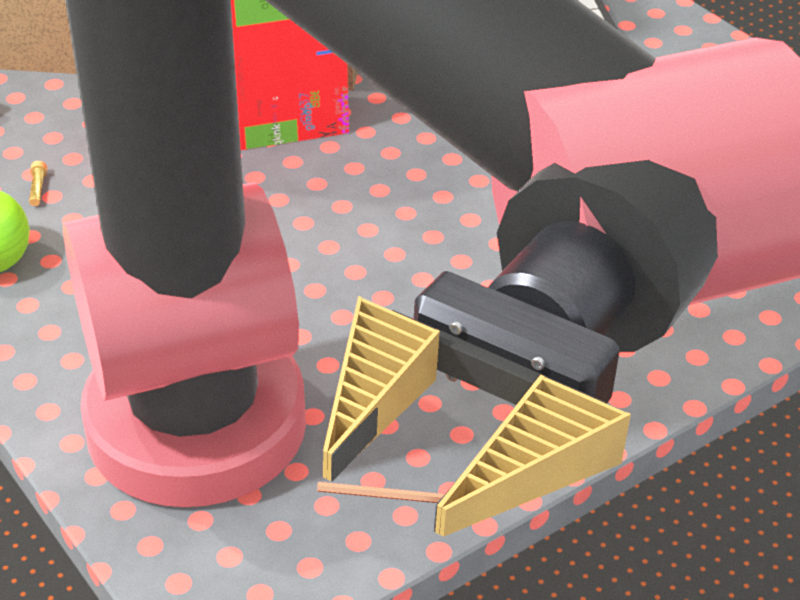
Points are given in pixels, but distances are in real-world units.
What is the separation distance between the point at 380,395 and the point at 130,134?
0.994 feet

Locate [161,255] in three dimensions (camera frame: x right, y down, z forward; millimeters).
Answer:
(-129, -24, 859)

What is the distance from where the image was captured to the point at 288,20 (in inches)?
46.11

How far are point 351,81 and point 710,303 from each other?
1.202 feet

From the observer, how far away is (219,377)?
3.070 feet

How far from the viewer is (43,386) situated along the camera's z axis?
1040 millimetres

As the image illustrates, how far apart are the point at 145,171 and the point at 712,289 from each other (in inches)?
12.29

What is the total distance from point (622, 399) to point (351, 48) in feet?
1.407

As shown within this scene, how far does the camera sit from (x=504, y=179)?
26.55 inches

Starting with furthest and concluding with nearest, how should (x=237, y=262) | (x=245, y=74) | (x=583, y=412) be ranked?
(x=245, y=74) → (x=237, y=262) → (x=583, y=412)

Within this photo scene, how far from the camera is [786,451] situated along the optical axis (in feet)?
7.357

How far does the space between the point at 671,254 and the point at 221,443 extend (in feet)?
1.385

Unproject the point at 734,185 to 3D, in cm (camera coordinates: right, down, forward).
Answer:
(13.2, -4.5, 62.8)

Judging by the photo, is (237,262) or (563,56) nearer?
(563,56)

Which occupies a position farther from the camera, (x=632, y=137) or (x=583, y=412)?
(x=632, y=137)

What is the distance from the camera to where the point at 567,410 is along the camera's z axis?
550mm

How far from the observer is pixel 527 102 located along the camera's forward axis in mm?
643

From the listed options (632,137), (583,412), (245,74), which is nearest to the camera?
(583,412)

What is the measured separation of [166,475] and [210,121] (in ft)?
0.780

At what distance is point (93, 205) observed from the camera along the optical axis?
1185 millimetres

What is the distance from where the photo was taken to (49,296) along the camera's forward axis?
1.107 meters

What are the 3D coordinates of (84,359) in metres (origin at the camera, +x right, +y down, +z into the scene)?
(-0.211, 0.040, 1.059)
